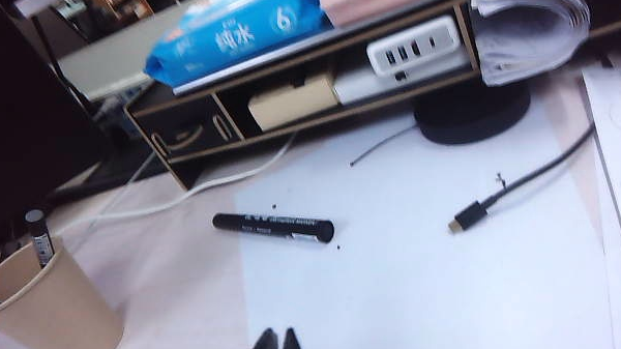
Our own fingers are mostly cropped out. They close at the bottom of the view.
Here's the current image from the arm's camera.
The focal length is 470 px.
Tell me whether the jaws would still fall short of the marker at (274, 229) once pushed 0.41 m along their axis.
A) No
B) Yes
A
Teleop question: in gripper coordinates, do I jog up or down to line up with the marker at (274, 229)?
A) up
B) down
B
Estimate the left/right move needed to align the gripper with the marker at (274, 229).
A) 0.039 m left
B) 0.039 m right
A
